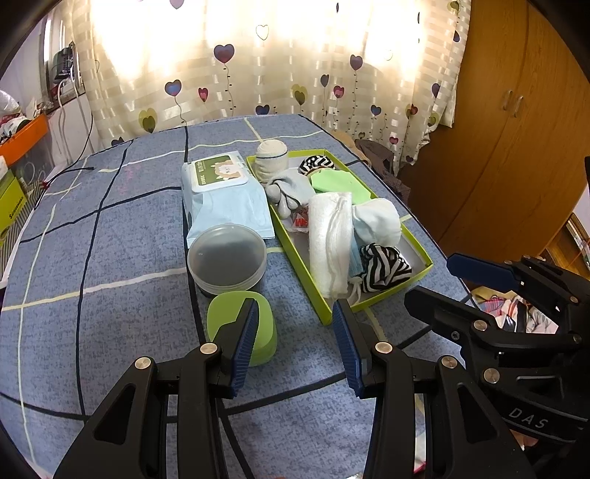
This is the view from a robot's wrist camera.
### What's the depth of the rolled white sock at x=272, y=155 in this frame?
Estimated at 279 mm.

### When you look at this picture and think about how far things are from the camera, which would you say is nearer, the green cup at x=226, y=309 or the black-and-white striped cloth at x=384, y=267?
The green cup, I think.

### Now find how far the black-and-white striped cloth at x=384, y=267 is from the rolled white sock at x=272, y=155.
Around 195 mm, point to point.

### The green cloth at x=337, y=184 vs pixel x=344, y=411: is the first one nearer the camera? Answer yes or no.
No

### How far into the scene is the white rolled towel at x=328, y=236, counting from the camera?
The camera is 214 mm from the white rolled towel at x=328, y=236.

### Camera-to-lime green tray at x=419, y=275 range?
228 mm from the camera.

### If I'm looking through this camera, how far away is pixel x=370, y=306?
Roughly 233 mm.

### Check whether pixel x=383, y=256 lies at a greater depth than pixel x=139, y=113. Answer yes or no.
No

